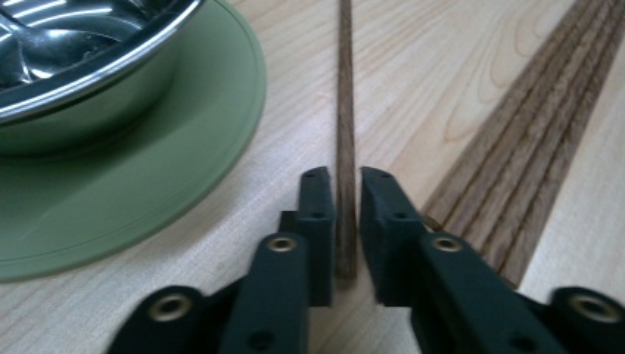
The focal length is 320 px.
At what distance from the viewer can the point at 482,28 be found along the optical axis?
172 millimetres

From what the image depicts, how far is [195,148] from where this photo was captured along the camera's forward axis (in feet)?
0.39

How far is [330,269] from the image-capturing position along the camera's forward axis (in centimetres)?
7.7

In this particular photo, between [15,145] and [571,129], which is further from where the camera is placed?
[571,129]

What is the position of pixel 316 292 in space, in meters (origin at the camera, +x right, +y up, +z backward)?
(0.001, -0.028, -0.078)

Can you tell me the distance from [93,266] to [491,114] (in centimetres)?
16.5

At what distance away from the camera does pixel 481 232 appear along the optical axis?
11.1cm

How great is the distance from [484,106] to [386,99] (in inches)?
1.77

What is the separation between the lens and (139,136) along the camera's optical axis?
0.12m

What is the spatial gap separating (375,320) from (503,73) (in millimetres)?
135

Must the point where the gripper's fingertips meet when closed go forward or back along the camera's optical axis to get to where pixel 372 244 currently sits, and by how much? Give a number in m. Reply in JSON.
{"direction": "back", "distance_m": 0.030}

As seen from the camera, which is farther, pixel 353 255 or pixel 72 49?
pixel 72 49

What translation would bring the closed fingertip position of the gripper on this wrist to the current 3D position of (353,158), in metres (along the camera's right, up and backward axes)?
(0.006, 0.015, -0.008)

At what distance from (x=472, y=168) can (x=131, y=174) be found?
127 mm

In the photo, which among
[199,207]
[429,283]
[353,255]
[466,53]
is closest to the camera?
[429,283]

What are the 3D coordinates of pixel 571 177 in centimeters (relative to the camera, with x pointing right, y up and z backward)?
(10.5, 0.0, -12.9)

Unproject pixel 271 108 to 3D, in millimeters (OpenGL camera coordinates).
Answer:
(-17, 29, -136)

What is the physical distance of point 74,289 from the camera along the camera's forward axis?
0.10 metres

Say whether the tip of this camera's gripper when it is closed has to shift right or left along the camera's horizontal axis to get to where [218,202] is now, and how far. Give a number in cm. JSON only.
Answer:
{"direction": "left", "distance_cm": 4.3}

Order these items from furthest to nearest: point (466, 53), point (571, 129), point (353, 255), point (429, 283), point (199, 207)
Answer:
point (466, 53)
point (571, 129)
point (199, 207)
point (353, 255)
point (429, 283)

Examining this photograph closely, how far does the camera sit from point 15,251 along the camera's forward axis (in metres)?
0.10

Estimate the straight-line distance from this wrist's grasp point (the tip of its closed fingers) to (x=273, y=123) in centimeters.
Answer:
4.3

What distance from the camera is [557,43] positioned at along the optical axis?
0.551ft

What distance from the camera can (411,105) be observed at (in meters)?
0.14

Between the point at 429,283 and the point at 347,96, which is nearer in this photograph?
the point at 429,283

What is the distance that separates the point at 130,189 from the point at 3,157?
4.6cm
